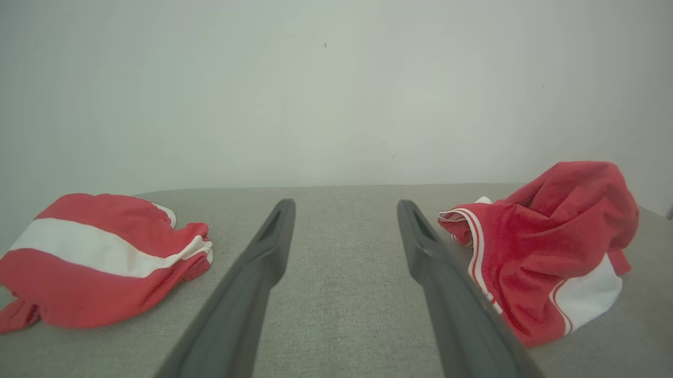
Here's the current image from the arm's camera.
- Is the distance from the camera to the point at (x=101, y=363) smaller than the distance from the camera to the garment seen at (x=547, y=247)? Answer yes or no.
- Yes
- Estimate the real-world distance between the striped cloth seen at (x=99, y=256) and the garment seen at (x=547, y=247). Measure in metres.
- 0.421 m
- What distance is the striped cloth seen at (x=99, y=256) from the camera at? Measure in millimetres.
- 224 mm
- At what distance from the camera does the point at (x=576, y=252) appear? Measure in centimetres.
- 21.5 cm
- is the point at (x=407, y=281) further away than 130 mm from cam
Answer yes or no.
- Yes
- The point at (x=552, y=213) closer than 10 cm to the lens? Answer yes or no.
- No
